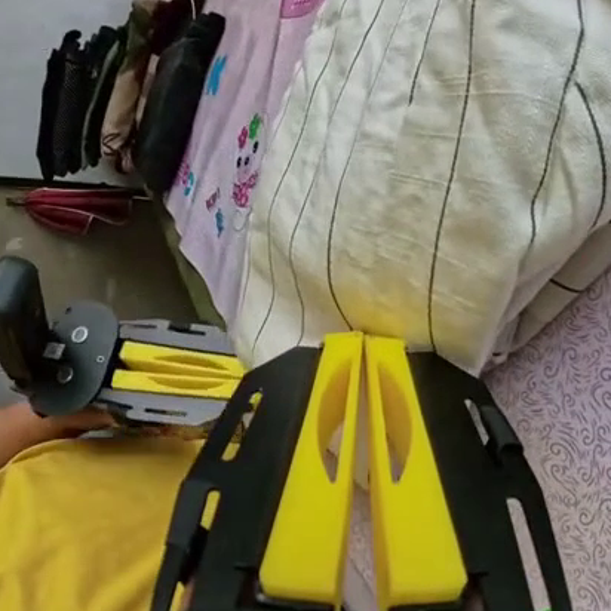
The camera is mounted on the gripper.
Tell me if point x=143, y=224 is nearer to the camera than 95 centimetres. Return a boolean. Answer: false
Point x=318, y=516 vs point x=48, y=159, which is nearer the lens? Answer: point x=318, y=516
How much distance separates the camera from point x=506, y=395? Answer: roughly 18 centimetres
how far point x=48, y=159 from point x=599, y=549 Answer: roughly 150 centimetres
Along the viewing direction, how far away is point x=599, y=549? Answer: roughly 13 centimetres
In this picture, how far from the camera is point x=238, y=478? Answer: roughly 7 centimetres
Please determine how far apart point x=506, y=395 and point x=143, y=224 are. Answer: roughly 201 centimetres
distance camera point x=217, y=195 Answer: roughly 57 centimetres
